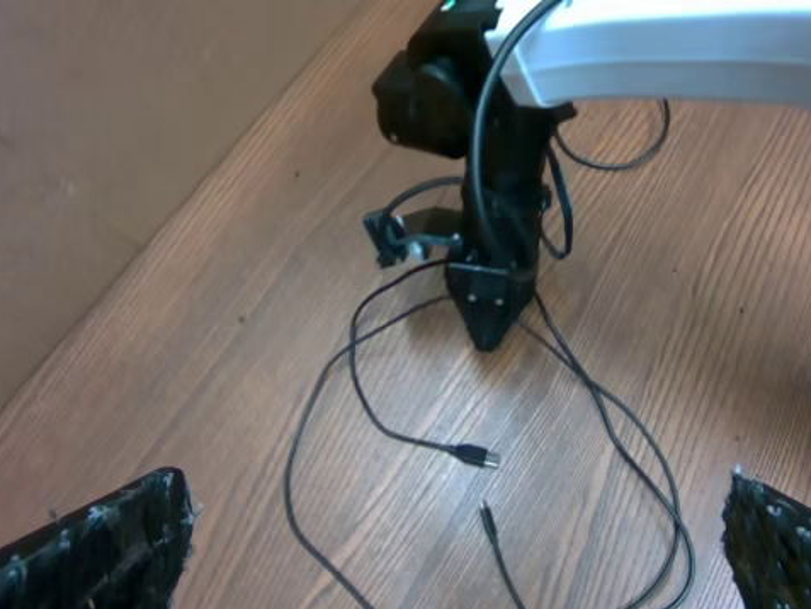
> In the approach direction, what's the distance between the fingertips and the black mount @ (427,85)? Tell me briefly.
It's 270 millimetres.
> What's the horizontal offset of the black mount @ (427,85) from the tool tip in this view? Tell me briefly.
For the black mount @ (427,85): 22 millimetres to the left.
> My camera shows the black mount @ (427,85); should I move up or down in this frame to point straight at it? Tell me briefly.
Should be up.
